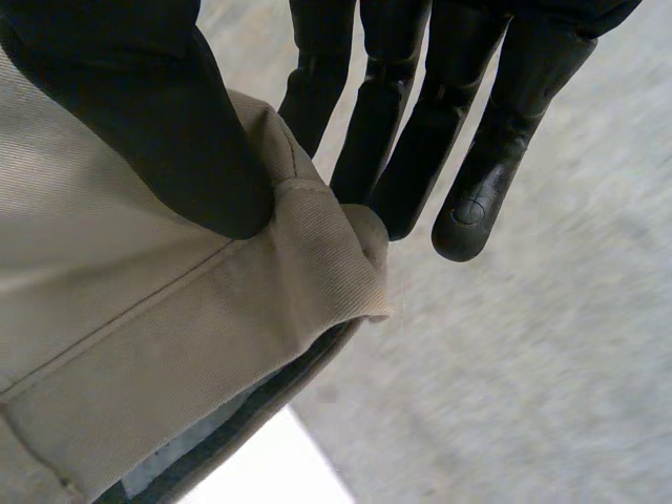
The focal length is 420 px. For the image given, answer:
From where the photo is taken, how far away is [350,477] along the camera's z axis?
0.652 meters

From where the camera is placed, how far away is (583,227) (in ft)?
1.886

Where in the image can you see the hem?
[210,315]

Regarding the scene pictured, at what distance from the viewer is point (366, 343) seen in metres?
0.663

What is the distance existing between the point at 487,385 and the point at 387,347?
0.155 metres

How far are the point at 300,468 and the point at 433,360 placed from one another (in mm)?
254

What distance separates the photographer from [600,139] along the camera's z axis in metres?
0.578

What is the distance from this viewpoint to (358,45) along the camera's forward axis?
2.346ft

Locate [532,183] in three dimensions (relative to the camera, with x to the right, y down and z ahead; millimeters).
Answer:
(293, -96, 602)

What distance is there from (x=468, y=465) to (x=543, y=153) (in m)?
0.468

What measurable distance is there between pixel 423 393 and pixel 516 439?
0.457 ft

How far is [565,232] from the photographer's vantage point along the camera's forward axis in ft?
1.910

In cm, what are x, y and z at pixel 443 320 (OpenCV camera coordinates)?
(16.9, 11.0, 62.8)

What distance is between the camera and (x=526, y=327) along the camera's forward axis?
589 millimetres

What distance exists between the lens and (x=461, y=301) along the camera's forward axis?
2.040 feet
